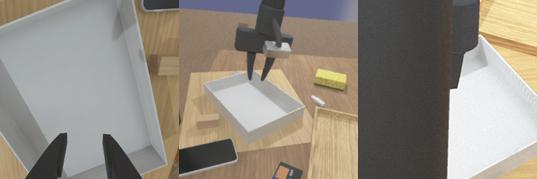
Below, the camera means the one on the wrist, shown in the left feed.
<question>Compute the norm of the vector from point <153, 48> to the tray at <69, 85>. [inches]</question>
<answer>roughly 5.2 in</answer>
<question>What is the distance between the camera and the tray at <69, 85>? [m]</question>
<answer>roughly 0.217 m</answer>
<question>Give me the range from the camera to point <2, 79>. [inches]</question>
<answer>roughly 7.8 in</answer>
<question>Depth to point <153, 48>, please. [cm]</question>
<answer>roughly 22.4 cm</answer>
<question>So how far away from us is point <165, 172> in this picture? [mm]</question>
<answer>roughly 318 mm</answer>
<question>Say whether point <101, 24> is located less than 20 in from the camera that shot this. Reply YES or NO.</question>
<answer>YES</answer>
